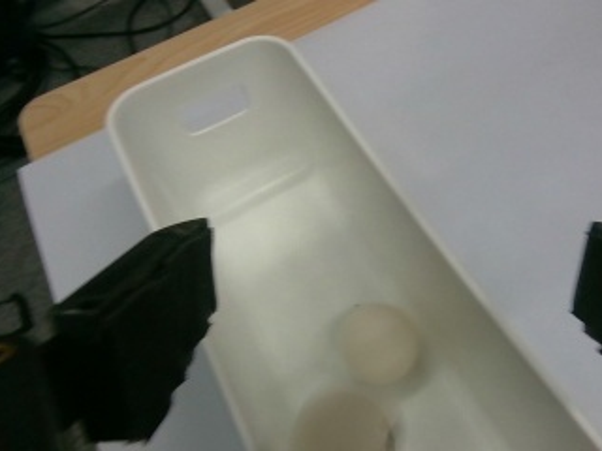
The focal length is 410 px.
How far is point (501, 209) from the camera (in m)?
0.268
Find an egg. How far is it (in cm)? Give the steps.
Location: (379, 341)
Opposite edges: (379, 305), (379, 384)
Span in the image = 384 - 305 = 79 px
True span: about 4.3 cm
Depth = focal length * true span / span in the image = 410 * 4.3 / 79 = 22.3 cm
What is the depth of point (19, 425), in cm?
4.8
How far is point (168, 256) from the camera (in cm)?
7.3
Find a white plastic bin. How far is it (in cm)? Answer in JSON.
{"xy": [241, 147], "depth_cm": 26.4}
